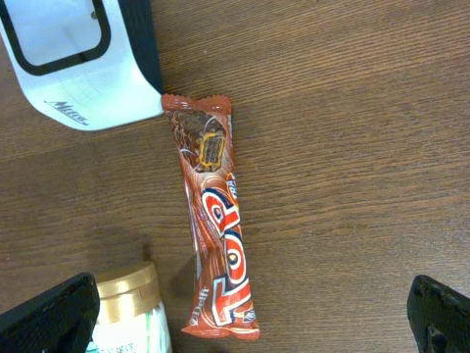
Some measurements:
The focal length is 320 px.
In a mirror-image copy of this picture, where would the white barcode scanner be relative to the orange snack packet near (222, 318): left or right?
right

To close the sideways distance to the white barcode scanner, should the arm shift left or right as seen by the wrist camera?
left

